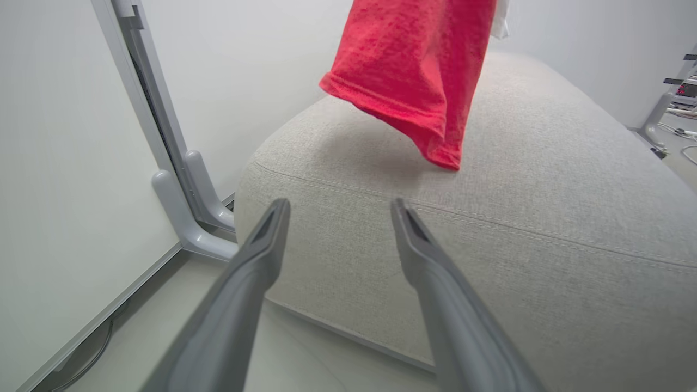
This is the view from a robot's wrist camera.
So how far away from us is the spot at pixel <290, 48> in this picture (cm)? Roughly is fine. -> About 81 centimeters.
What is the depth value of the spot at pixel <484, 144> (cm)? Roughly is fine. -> I'd estimate 30 centimeters.
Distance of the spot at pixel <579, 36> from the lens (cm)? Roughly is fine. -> Roughly 91 centimeters.
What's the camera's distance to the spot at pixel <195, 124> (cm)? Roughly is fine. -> 55 centimeters.
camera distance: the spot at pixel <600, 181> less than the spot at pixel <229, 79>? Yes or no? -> Yes.
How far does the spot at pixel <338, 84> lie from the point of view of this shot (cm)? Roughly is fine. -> That's 22 centimeters.
